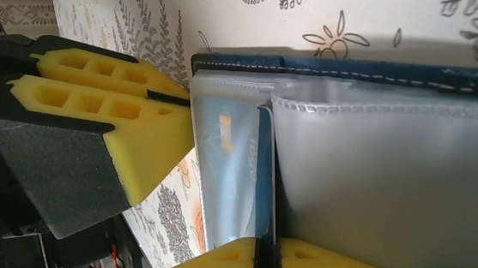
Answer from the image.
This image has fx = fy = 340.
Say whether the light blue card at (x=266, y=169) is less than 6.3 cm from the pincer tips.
Yep.
